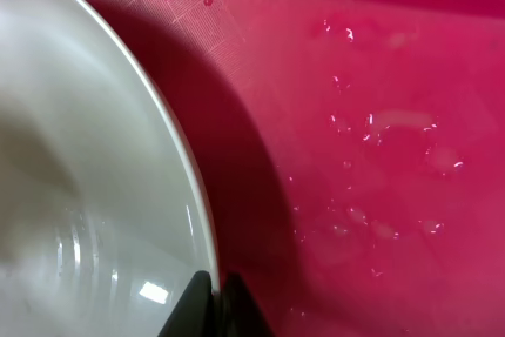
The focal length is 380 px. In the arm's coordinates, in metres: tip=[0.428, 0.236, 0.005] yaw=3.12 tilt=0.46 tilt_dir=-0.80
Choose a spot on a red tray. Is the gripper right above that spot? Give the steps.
Red tray: at (406, 221)
Spot straight below the gripper: (229, 271)
Offset right in the picture ~ 0.043 m
Offset up in the picture ~ 0.020 m
Picture right, in the arm's axes = (cos(yaw), sin(yaw)) = (cos(3.12), sin(3.12)) = (-1.000, 0.022)
Picture up, in the arm's axes = (-sin(yaw), cos(yaw)) = (-0.022, -1.000)
Move = offset right * picture right + offset up * picture up = 0.043 * (-1.000, 0.022) + 0.020 * (-0.022, -1.000) = (-0.043, -0.019) m
Target = tip + move = (0.428, 0.236) + (-0.043, -0.019) = (0.385, 0.217) m
Length of the move = sqrt((-0.043)**2 + (-0.019)**2) = 0.047 m
Lined up (within 0.02 m)? 0.047 >= 0.02, so no
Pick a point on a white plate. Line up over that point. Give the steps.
White plate: at (36, 269)
Spot straight below the gripper: (229, 271)
Offset right in the picture ~ -0.067 m
Offset up in the picture ~ -0.009 m
Picture right, in the arm's axes = (cos(yaw), sin(yaw)) = (cos(3.12), sin(3.12)) = (-1.000, 0.022)
Picture up, in the arm's axes = (-sin(yaw), cos(yaw)) = (-0.022, -1.000)
Move = offset right * picture right + offset up * picture up = -0.067 * (-1.000, 0.022) + (-0.009) * (-0.022, -1.000) = (0.067, 0.008) m
Target = tip + move = (0.428, 0.236) + (0.067, 0.008) = (0.495, 0.244) m
Length of the move = sqrt(0.067**2 + 0.008**2) = 0.067 m
Lined up already (within 0.02 m)? 0.067 >= 0.02, so no
